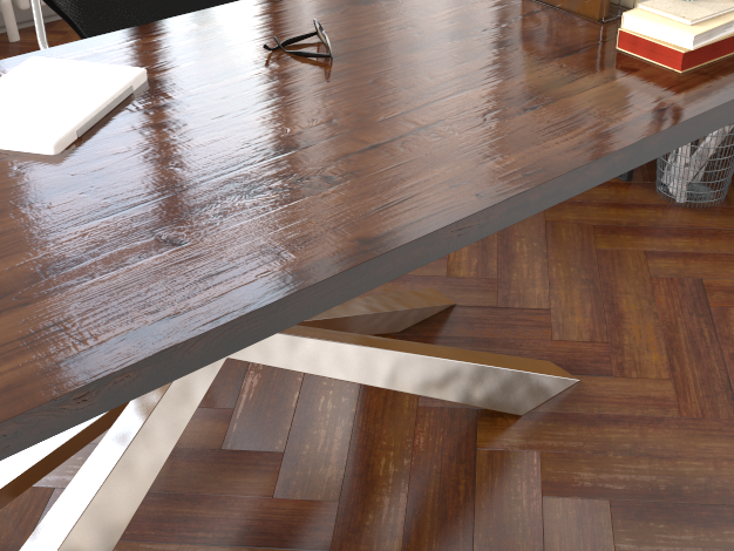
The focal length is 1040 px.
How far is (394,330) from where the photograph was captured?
2492 millimetres

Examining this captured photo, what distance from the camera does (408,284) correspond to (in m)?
2.71

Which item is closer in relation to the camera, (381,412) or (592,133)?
(592,133)

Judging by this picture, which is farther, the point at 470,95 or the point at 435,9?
the point at 435,9

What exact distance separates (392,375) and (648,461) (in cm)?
57

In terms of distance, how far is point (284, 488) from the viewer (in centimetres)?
208

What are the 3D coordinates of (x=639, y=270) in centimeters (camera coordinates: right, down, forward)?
(72, -1, 274)

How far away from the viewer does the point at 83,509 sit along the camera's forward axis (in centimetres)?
175

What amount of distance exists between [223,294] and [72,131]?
0.54 m

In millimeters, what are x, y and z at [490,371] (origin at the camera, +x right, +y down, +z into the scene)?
(266, 205, 2217)

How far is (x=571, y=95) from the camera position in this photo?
5.97 ft

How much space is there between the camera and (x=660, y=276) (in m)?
2.71

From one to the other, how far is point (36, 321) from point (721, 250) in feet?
6.76

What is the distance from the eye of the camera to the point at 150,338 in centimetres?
124

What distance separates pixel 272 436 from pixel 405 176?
849 millimetres

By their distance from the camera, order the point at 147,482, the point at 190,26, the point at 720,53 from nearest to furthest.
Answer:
the point at 147,482, the point at 720,53, the point at 190,26

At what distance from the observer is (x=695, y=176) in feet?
9.92

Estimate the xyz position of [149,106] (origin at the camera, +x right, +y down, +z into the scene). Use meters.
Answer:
(-0.37, -0.28, 1.82)

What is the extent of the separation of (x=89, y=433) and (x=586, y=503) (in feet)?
3.14

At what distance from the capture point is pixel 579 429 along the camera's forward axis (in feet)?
7.22

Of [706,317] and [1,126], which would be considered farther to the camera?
[706,317]

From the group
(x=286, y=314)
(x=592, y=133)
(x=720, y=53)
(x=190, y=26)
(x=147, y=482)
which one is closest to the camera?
(x=286, y=314)

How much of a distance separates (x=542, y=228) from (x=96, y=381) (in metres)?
1.95
